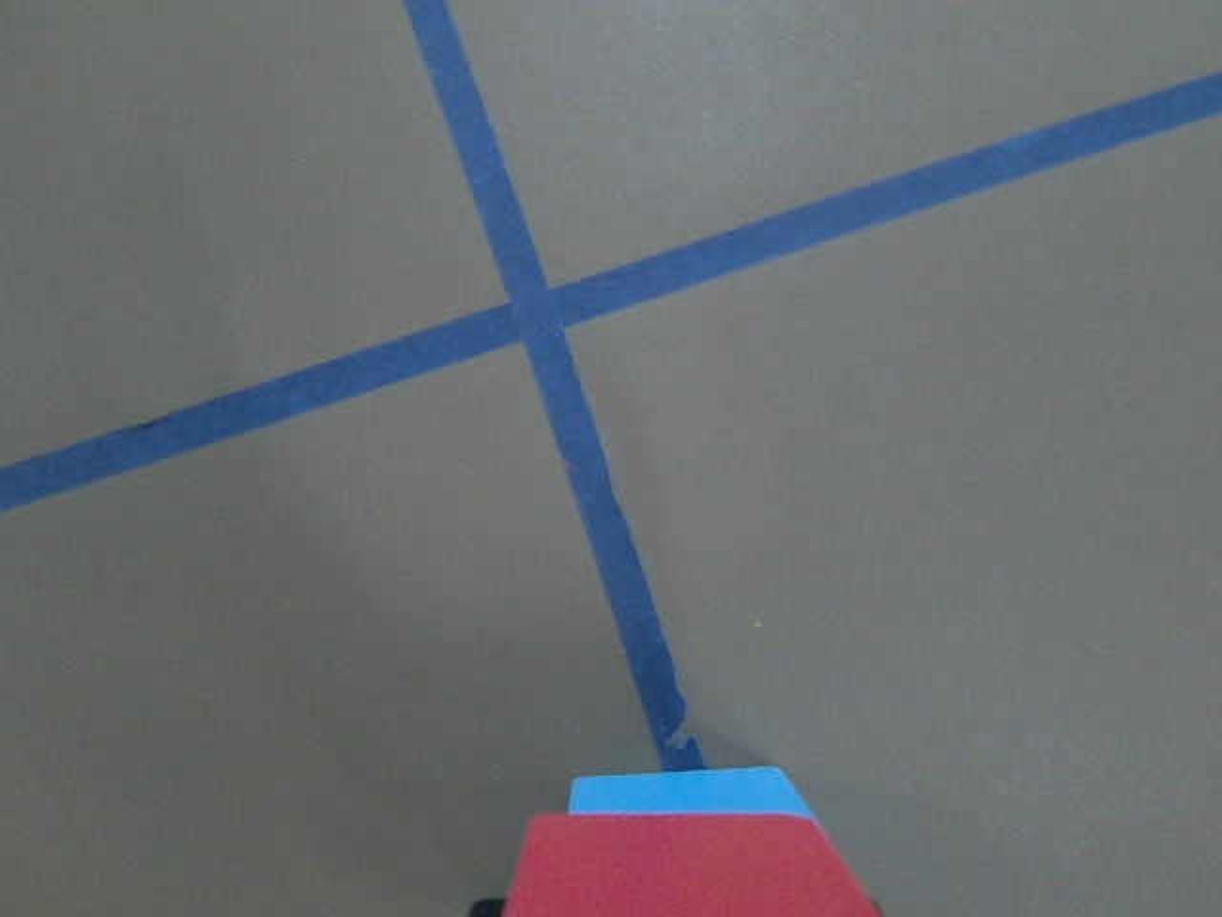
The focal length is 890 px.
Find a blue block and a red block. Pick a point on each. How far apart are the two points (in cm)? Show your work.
Blue block: at (684, 789), depth: about 19.4 cm
Red block: at (692, 864), depth: about 13.8 cm
Gap in the image plane: about 1.0 cm
Depth gap = 19.4 - 13.8 = 5.6 cm
Straight-line distance = sqrt(gap in the image plane^2 + depth gap^2) = sqrt(1.0^2 + 5.6^2) = 5.7 cm
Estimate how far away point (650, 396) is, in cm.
21.3
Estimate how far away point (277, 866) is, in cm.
20.4
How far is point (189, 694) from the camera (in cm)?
20.7
